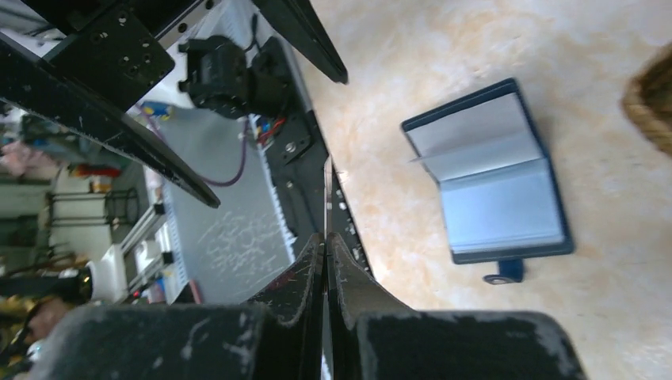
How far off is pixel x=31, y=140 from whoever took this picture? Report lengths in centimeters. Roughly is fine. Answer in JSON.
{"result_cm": 266}
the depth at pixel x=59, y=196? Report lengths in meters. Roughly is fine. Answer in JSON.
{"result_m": 3.13}
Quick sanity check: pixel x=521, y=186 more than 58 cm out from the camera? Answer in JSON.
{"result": false}
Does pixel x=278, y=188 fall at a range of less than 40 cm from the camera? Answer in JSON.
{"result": false}
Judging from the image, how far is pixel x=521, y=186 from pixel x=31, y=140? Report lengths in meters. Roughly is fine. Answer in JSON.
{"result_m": 3.51}
